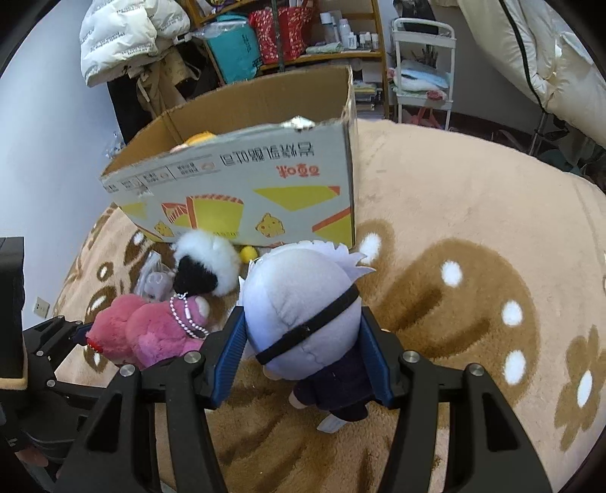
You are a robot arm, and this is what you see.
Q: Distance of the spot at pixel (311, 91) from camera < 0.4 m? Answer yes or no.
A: yes
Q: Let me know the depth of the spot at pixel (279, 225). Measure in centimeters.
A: 17.6 cm
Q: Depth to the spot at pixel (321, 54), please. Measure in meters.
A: 0.647 m
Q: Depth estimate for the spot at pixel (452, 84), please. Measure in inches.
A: 19.1 in
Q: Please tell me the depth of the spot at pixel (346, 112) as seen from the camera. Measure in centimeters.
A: 10.4 cm
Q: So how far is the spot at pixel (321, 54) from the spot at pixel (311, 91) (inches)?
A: 28.8 in
